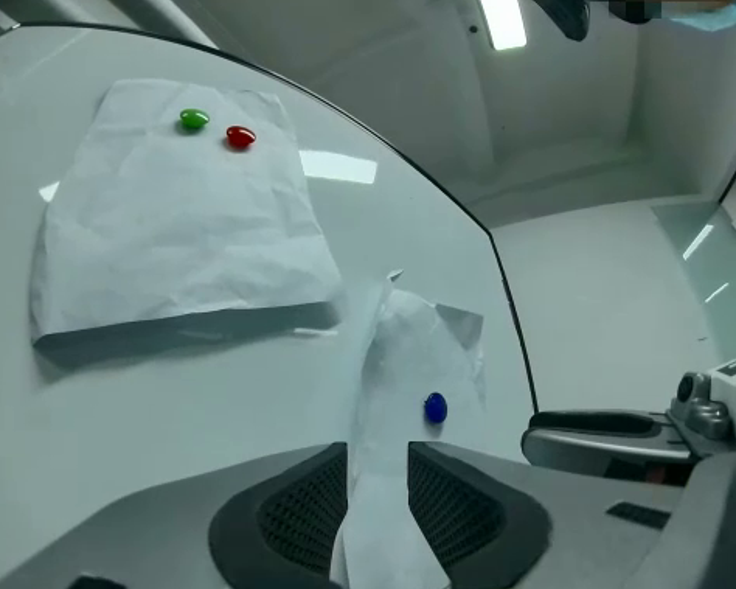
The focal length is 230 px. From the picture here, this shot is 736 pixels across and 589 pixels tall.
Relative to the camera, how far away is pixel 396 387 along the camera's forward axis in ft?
0.605

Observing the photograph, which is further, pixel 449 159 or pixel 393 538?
pixel 449 159

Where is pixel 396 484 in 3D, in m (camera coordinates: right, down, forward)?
(0.020, 0.141, 0.140)

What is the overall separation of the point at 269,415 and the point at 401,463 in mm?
109

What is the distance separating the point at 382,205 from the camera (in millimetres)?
302

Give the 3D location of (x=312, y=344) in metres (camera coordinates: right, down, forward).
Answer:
(-0.039, 0.034, 0.159)

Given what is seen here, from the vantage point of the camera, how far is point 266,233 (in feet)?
0.564

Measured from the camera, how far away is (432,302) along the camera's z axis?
274 mm

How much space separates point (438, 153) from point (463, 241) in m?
1.904

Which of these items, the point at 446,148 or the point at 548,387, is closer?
the point at 548,387

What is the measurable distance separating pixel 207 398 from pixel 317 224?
16.2 centimetres

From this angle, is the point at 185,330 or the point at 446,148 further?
the point at 446,148

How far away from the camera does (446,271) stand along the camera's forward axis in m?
0.334

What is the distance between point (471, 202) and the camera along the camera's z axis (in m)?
1.960

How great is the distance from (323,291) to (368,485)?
0.478 feet

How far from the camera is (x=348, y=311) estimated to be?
0.191 m

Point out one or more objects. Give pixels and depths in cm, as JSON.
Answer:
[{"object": "sheet", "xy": [382, 540], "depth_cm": 11.1}]

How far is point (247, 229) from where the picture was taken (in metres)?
0.164
